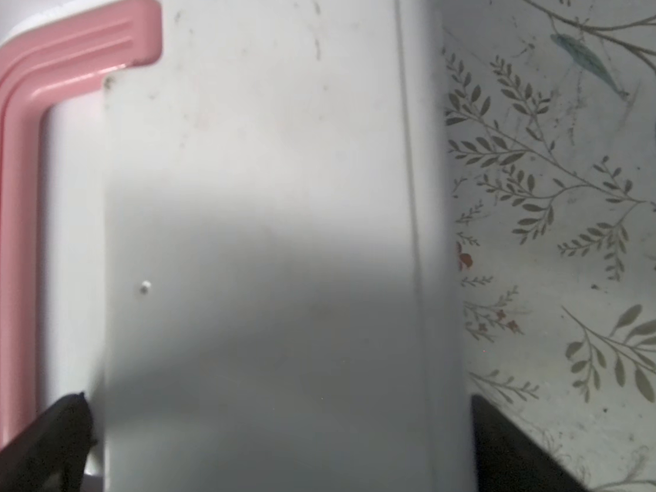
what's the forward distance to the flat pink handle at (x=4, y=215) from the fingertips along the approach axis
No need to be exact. 2 cm.
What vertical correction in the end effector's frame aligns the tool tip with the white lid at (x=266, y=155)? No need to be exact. 6 cm up.
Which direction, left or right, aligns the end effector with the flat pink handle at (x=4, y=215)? Left.
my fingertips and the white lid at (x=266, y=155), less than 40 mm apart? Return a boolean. False
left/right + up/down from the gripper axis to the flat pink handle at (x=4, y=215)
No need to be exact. 6 cm left, 4 cm up.
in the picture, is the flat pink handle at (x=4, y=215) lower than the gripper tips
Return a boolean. False.
